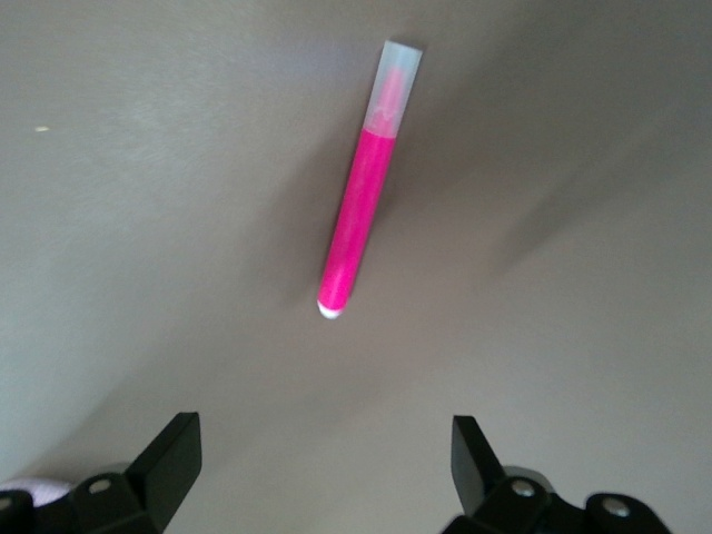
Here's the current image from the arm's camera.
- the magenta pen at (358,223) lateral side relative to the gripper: Right
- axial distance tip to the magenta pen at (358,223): 5.2 cm
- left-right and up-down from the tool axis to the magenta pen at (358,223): Right 1.1 cm, up 7.6 cm
